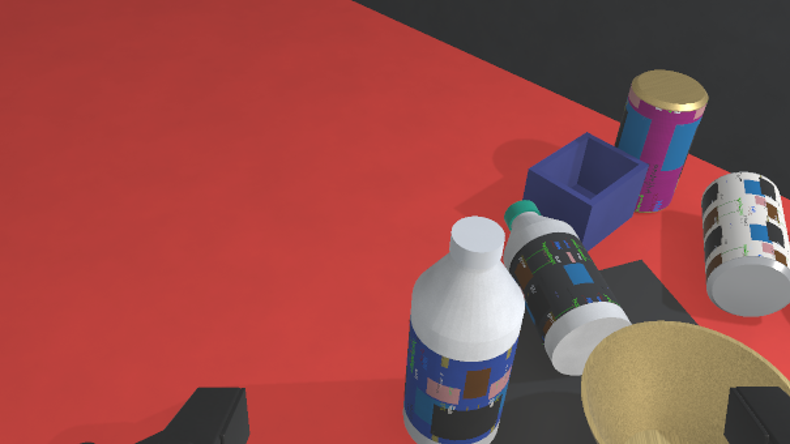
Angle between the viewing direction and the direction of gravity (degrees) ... 49°
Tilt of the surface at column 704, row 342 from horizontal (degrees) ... 67°
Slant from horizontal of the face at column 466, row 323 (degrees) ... 58°
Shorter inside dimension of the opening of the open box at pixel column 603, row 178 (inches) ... 2.2 in
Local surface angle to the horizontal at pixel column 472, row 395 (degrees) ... 90°
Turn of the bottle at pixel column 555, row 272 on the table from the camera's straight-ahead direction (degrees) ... 15°
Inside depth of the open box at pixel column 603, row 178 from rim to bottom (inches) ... 2.2 in
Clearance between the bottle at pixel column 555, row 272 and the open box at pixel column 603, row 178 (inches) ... 0.4 in
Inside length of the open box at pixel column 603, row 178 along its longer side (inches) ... 3.0 in
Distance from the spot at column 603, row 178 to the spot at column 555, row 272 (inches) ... 7.2 in
